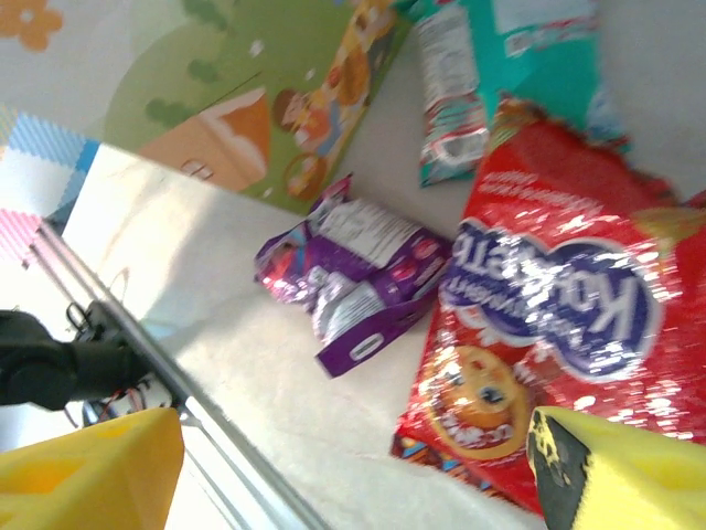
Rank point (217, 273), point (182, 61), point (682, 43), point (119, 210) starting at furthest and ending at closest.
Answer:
point (119, 210) > point (217, 273) > point (682, 43) > point (182, 61)

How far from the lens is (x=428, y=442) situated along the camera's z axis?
27.8cm

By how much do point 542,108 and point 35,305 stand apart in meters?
0.697

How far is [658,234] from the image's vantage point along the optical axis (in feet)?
0.502

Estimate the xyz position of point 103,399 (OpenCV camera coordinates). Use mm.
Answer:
(-265, 144, 466)

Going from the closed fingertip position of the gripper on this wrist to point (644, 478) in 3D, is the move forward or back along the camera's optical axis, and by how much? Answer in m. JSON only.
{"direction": "back", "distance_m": 0.030}

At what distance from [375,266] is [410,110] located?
0.140 meters

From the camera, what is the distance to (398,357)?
0.322 m

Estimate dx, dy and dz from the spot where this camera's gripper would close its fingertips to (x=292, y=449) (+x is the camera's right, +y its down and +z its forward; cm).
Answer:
(-4.7, 11.7, 26.5)

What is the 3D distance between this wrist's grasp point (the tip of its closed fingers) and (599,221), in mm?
136

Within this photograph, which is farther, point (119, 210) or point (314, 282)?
point (119, 210)

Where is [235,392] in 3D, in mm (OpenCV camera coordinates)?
(-104, 117, 401)

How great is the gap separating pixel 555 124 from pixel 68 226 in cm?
63.2

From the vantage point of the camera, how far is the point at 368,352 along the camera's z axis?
0.992ft

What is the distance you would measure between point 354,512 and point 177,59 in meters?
0.322

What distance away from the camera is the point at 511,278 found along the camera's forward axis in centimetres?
21.3

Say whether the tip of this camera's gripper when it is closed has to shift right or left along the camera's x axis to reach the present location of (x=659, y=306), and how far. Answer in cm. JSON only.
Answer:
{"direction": "right", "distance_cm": 11.1}

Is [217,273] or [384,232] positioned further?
[217,273]

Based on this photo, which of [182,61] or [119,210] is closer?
[182,61]

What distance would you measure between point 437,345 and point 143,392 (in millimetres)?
351

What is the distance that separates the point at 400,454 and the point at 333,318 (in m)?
0.103

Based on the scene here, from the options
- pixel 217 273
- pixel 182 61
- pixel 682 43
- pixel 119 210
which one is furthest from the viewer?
pixel 119 210

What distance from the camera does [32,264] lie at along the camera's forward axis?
2.124 feet

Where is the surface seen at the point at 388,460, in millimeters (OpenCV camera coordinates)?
(30, 141, 314)

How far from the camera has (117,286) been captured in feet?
1.720

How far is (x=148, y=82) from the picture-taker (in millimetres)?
221

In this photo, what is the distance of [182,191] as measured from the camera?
48.4 cm
